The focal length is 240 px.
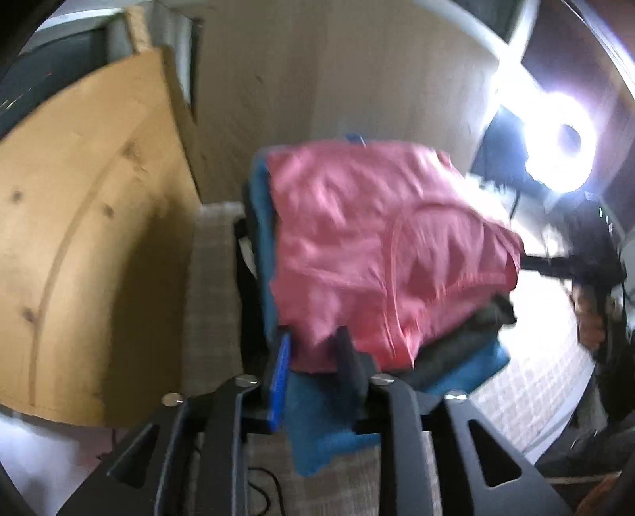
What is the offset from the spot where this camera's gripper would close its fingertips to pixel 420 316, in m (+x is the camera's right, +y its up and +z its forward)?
(0.063, 0.006, 0.005)

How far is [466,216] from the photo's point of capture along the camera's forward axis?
0.515ft

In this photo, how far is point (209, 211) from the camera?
36.6 centimetres

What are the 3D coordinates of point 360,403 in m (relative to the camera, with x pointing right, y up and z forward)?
(0.015, -0.043, 0.069)

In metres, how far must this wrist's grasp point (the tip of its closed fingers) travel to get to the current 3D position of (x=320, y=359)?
0.016

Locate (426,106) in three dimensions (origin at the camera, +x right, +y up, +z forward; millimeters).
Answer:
(205, 295, 342)

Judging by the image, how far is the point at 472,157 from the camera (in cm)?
42.8

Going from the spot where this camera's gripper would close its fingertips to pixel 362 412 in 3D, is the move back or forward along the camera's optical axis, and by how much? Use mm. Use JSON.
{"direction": "back", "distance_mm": 64}

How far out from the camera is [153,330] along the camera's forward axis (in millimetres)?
201

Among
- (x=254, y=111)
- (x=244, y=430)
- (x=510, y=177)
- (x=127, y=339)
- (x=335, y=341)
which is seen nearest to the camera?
(x=244, y=430)

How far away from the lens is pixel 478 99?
0.323 metres

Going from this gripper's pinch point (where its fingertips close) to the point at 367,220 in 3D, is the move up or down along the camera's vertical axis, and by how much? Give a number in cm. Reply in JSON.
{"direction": "up", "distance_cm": 6.5}

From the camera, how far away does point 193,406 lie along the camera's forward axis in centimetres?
6.6

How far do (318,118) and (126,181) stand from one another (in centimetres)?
28.4

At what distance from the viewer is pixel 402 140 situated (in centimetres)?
38.3

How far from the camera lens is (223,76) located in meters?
0.247

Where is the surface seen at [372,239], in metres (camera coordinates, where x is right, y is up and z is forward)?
(0.035, 0.017, 0.144)

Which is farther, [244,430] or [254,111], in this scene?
[254,111]

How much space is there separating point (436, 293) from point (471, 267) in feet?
0.119

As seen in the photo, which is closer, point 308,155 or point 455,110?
point 308,155

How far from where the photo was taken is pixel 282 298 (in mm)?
129

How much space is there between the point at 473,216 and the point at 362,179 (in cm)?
9.3

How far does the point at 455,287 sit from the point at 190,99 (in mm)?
391

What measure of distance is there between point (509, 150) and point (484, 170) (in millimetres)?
125

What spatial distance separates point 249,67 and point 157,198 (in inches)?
8.58

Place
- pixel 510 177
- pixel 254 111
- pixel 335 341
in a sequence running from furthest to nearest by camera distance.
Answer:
pixel 510 177
pixel 254 111
pixel 335 341

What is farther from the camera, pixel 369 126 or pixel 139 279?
pixel 369 126
